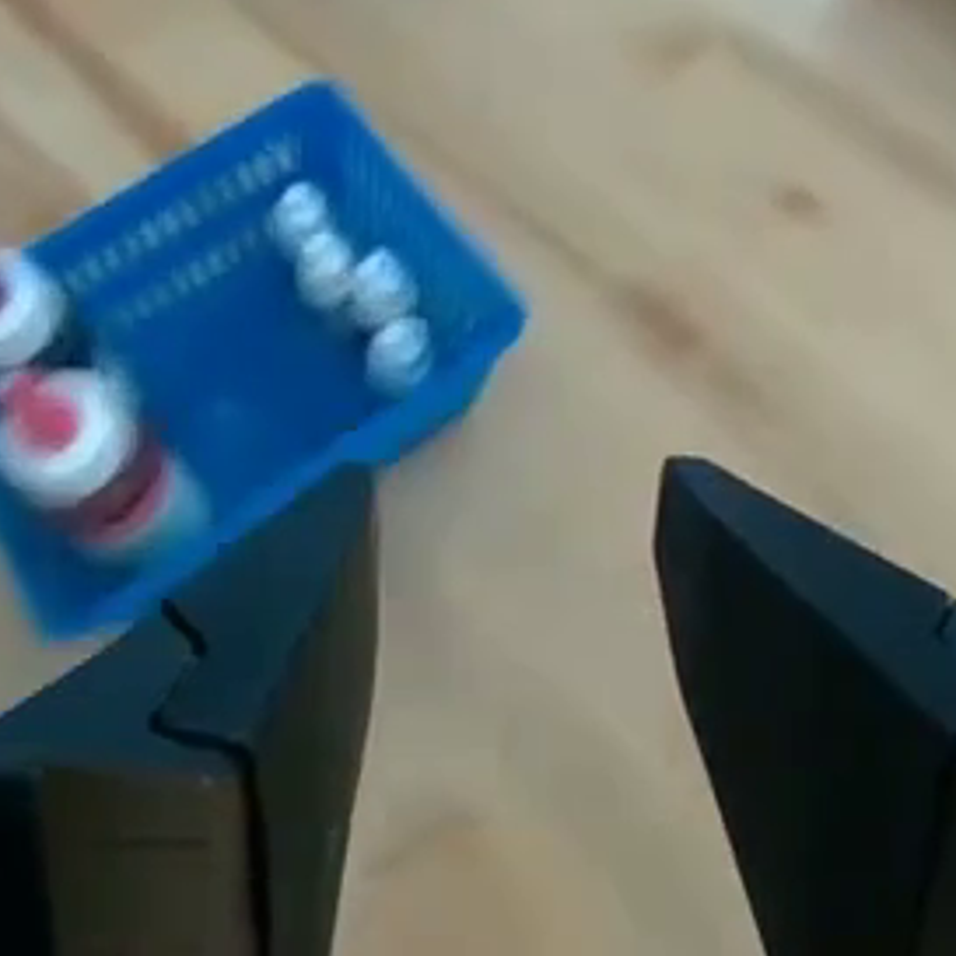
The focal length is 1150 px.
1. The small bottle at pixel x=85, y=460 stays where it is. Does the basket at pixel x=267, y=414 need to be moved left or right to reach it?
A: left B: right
A
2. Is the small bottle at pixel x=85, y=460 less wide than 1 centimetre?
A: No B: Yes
A
